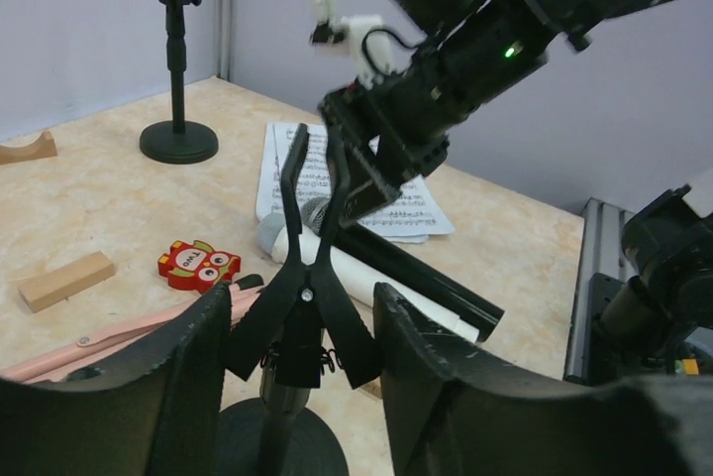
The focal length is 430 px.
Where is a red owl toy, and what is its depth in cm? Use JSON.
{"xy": [193, 265], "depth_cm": 40.8}
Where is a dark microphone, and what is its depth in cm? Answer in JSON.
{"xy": [356, 240], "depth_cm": 44.7}
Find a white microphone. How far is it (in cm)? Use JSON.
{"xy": [359, 278], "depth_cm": 41.4}
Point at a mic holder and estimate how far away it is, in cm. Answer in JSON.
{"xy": [178, 141], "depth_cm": 59.8}
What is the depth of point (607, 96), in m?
0.593
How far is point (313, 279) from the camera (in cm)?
13.1
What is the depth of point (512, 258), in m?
0.518
